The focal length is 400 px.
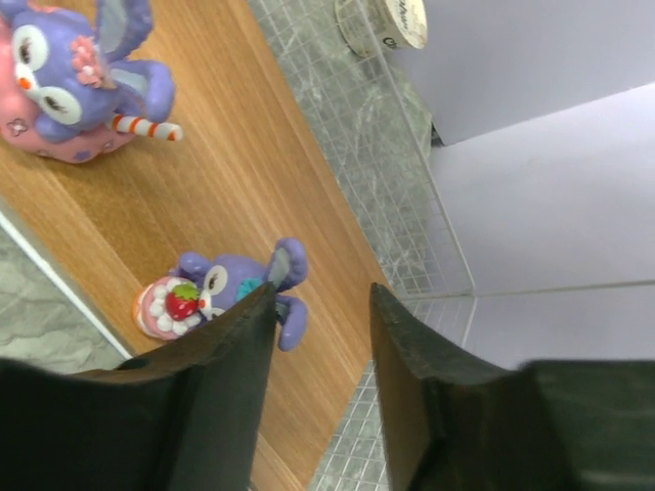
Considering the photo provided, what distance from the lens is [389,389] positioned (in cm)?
8.3

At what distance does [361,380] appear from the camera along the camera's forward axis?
0.297 m

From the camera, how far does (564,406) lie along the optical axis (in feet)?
0.101

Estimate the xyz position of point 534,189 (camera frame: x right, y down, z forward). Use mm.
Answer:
(224, -61, 450)

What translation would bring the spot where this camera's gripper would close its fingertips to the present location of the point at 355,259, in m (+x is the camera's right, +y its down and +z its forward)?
(0.021, -0.006, 0.168)

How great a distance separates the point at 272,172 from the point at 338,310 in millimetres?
108

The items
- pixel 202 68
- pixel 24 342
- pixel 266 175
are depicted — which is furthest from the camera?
pixel 266 175

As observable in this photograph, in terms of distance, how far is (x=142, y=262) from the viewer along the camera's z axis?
0.182 meters

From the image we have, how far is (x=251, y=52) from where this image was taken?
10.24 inches

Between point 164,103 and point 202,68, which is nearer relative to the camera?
point 164,103

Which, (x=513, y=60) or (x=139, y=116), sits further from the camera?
(x=513, y=60)

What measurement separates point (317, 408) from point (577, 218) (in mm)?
328

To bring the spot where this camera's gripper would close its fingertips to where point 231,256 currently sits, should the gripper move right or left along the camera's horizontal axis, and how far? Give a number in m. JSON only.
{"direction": "left", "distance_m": 0.039}

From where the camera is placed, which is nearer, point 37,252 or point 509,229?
point 37,252

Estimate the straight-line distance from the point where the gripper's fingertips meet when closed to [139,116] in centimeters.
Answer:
9.8

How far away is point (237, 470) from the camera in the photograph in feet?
0.300

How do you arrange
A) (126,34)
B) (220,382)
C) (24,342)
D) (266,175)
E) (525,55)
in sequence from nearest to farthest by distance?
(220,382) < (126,34) < (24,342) < (266,175) < (525,55)

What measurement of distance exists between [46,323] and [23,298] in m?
0.013

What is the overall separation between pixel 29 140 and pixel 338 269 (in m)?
0.200

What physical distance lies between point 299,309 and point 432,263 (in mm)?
341

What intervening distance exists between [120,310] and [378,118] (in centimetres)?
31.7

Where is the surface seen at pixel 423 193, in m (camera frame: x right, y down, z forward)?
(0.102, -0.058, 0.467)

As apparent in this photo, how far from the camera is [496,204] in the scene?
470 mm

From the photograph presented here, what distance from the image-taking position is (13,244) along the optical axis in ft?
0.513

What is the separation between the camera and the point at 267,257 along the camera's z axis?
244mm

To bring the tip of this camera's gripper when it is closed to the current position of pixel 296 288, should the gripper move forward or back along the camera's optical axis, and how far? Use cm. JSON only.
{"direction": "forward", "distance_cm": 11.0}

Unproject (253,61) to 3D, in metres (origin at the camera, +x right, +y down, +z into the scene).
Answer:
(-0.054, -0.119, 0.260)
